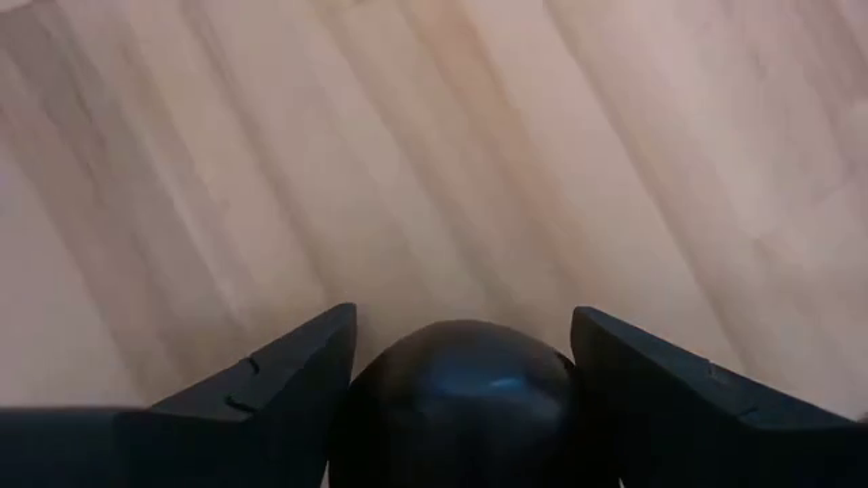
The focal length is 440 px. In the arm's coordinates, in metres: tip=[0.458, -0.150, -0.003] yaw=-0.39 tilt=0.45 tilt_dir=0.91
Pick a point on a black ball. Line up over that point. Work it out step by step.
Black ball: pixel (461, 393)
Going straight down, the gripper lands at: (473, 321)
Gap right in the picture ≈ -0.009 m
Gap up in the picture ≈ -0.010 m
Picture right, in the arm's axes = (cos(yaw), sin(yaw)) = (cos(-0.39), sin(-0.39)) = (0.925, -0.380)
Picture up, in the arm's axes = (-sin(yaw), cos(yaw)) = (0.380, 0.925)
Move = gap right · picture right + gap up · picture up = -0.009 · (0.925, -0.380) + (-0.010) · (0.380, 0.925) = (-0.012, -0.006) m
New position = tip + move = (0.458, -0.150) + (-0.012, -0.006) = (0.446, -0.156) m
Length of the move = √((-0.012)² + (-0.006)²) = 0.013 m
Lined up already (within 0.02 m)? 0.013 < 0.02, so yes
